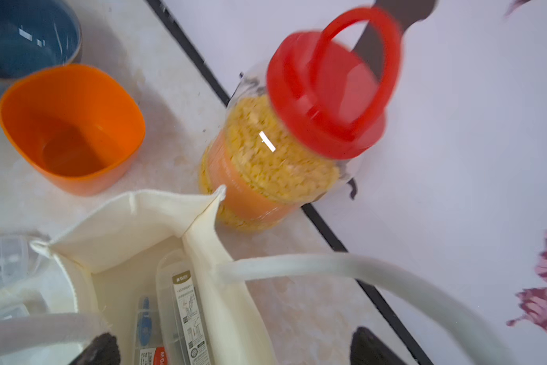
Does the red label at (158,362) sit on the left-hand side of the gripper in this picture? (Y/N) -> Y
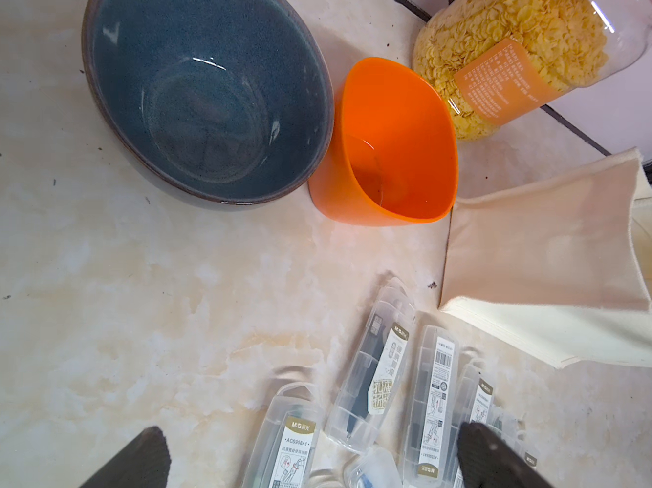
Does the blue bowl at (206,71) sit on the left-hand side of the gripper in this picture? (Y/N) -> Y
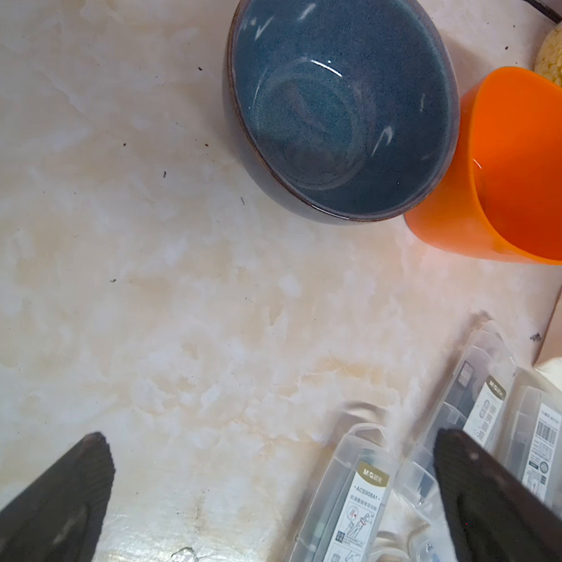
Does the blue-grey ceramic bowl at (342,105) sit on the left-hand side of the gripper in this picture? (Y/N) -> N
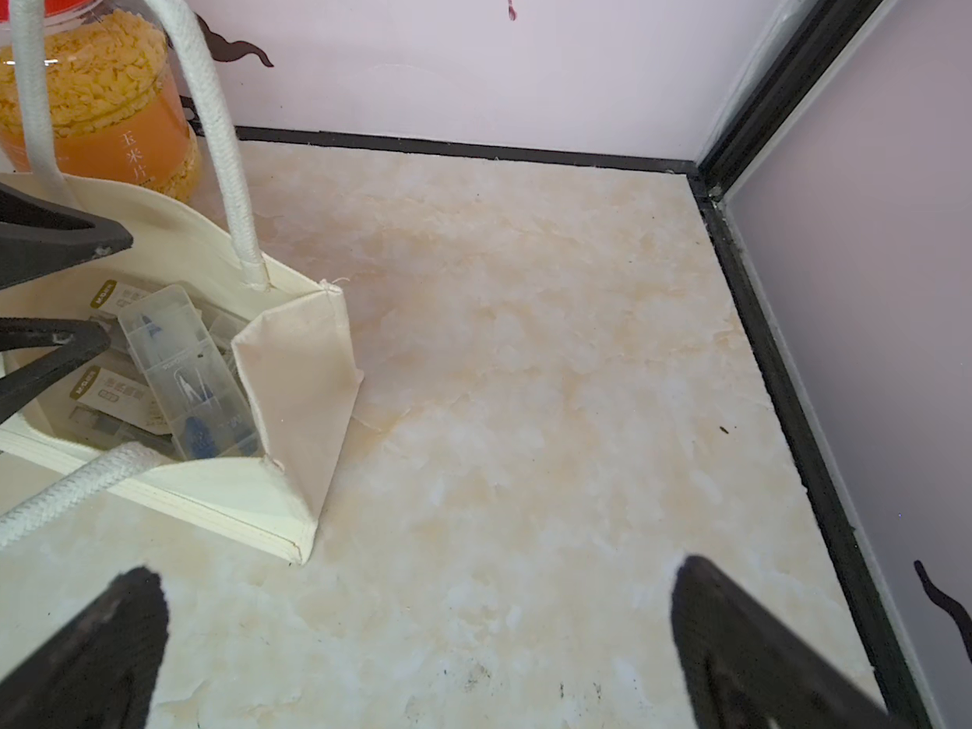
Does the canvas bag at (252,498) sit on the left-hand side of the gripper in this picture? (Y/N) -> Y
